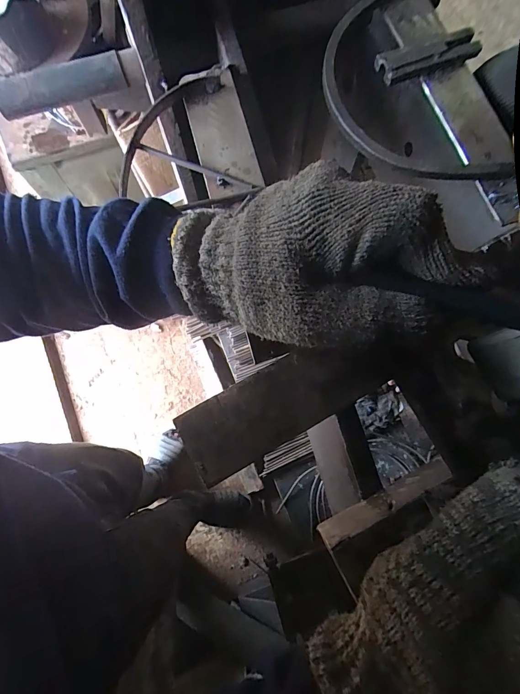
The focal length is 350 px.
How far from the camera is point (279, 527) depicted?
109.8 centimetres

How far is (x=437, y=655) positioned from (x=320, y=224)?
17.8 centimetres

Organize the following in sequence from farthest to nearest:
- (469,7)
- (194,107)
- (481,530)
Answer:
(469,7) > (194,107) > (481,530)

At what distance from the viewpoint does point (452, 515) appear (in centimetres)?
15.4

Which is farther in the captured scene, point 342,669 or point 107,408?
point 107,408

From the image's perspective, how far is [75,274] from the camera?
0.22m

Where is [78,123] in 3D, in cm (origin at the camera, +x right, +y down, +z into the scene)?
(-42.6, -52.5, 82.7)

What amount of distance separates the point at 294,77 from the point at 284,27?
5.8cm

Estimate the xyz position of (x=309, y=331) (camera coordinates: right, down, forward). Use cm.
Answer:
(2.4, -0.8, 17.0)

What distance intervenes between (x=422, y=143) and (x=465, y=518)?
0.42 m

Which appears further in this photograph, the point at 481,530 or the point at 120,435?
the point at 120,435

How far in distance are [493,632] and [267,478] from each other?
1.05 meters

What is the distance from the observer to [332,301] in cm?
16.3

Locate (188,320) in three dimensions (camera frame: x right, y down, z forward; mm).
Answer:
(-259, -97, 1274)

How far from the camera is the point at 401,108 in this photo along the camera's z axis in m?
0.43

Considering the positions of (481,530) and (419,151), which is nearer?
(481,530)

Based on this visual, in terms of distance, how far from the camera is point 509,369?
0.20 metres

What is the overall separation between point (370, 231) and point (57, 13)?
670 mm

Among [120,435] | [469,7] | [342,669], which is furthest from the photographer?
[469,7]

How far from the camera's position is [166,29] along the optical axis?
389mm

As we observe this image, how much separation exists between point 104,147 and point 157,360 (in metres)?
0.66

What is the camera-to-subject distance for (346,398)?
0.23 metres

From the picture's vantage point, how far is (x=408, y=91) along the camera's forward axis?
16.07 inches
